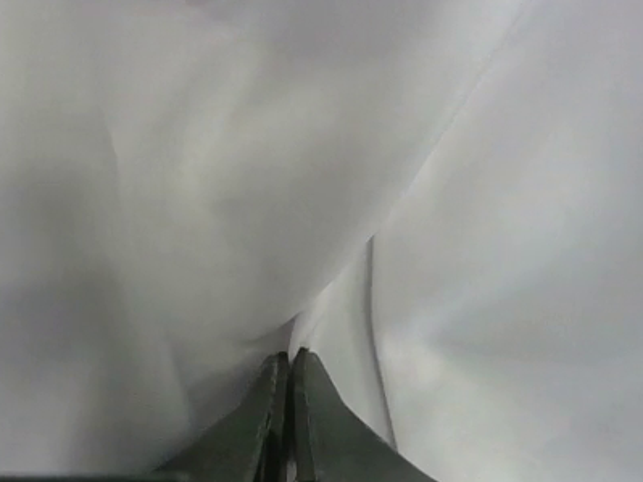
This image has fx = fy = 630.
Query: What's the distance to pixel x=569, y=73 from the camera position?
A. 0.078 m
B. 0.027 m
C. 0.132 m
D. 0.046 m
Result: C
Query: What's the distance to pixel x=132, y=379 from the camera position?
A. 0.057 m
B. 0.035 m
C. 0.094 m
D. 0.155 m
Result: D
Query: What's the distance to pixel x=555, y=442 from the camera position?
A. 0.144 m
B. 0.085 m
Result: A
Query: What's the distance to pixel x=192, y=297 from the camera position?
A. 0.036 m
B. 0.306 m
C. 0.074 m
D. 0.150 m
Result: D
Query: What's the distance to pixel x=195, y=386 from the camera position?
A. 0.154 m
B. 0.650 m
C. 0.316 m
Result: A
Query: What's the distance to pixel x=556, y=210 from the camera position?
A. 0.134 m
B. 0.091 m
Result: A
